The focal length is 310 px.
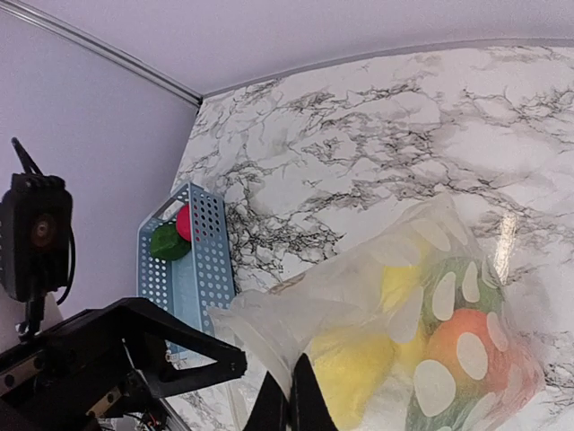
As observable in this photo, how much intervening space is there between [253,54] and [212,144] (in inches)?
8.54

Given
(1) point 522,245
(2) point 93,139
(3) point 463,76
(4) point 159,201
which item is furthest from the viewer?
(4) point 159,201

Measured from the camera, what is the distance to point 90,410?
0.126m

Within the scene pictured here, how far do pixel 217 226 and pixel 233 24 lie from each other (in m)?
0.362

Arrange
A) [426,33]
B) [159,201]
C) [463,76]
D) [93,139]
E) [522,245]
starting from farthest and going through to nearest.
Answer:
[159,201] → [93,139] → [426,33] → [463,76] → [522,245]

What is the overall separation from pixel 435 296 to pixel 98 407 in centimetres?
25.7

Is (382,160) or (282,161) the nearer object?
(382,160)

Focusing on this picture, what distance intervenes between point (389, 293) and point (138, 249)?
1.731 feet

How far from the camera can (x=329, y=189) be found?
1.374ft

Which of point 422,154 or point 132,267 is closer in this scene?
point 422,154

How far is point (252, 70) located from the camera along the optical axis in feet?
2.057

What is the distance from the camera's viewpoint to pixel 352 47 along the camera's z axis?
1.484ft

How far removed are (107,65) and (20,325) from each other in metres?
0.760

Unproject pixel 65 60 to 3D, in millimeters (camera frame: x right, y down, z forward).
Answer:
(-525, -374, 570)

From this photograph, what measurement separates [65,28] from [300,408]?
0.863 m

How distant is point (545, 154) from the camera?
0.772 ft

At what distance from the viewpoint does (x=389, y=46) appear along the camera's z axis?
419 mm

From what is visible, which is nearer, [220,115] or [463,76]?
[463,76]

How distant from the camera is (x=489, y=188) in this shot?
27.4 cm

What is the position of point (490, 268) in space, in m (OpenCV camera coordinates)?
(0.206, 0.054, 0.251)

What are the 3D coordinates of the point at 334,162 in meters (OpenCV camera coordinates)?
(0.078, -0.071, 0.426)

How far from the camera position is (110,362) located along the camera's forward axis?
0.491ft

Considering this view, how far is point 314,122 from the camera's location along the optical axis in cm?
47.2
